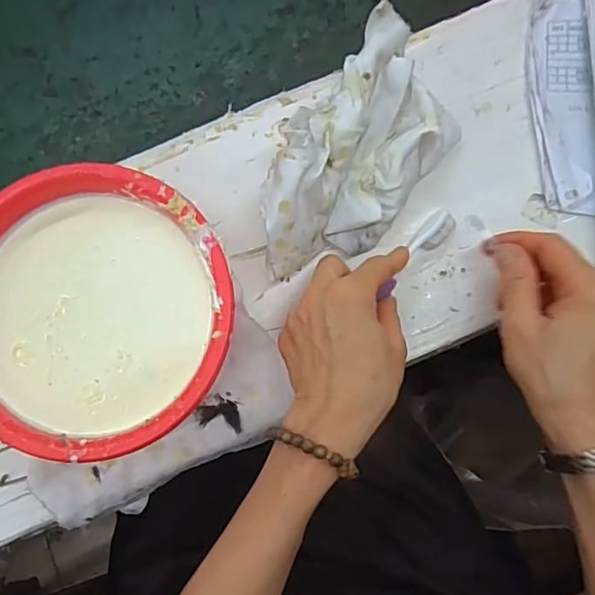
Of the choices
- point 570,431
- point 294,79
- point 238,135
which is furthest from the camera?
point 294,79

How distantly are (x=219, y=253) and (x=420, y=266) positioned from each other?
168 mm

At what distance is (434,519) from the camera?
43.4 centimetres

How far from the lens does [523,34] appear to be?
18.13 inches

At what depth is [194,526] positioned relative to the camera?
411mm

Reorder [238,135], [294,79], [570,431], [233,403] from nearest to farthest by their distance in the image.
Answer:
[570,431], [233,403], [238,135], [294,79]

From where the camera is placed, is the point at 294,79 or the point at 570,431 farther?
the point at 294,79

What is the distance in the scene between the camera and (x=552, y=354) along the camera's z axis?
33.1cm

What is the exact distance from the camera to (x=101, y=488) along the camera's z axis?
36.2 cm

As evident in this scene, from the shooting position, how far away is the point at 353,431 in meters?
0.306

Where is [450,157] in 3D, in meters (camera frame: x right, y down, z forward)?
(0.118, -0.108, 0.437)

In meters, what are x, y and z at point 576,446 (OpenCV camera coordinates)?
(0.164, 0.091, 0.324)

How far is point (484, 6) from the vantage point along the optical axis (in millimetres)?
468

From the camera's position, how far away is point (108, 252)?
1.149 feet

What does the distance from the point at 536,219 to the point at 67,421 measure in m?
0.382

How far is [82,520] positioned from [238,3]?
0.472 meters

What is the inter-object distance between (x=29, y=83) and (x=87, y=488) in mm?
369

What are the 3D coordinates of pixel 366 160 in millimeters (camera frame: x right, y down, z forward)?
(48, -100, 404)

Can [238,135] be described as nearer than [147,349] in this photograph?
No

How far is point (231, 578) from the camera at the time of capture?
28.4cm

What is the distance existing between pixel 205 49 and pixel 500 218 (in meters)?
0.298

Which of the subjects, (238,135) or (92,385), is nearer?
(92,385)

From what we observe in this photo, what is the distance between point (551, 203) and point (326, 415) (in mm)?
256
